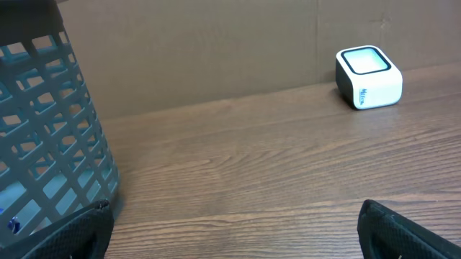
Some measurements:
Query: Facing the same way as the lens, would the scanner be off to your right or left?
Result: right
Query: Where should a text box go to avoid covering the basket at column 50, row 144, left or right?
Result: right
Query: Coming at the scanner from the side nearest the gripper: is that from the right or left in the image?
Result: left
